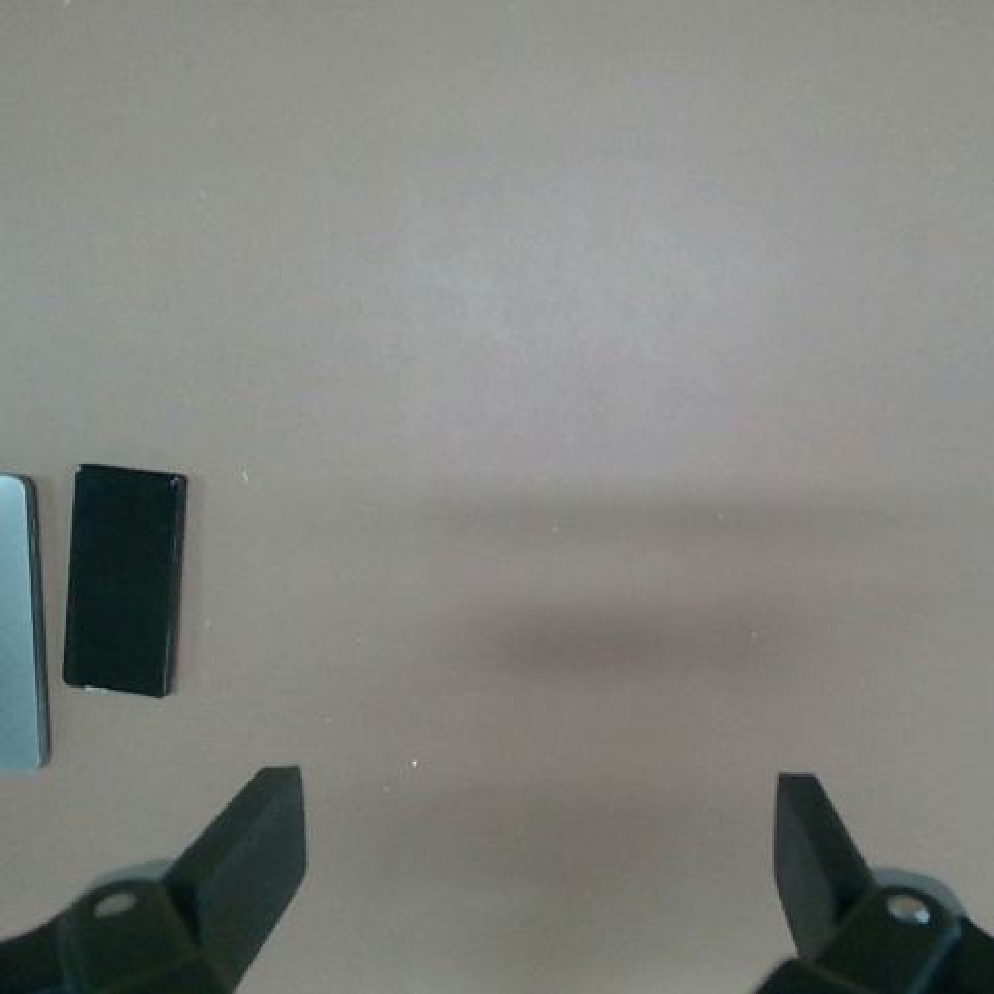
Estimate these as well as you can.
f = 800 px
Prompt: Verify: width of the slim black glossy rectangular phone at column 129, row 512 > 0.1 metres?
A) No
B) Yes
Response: A)

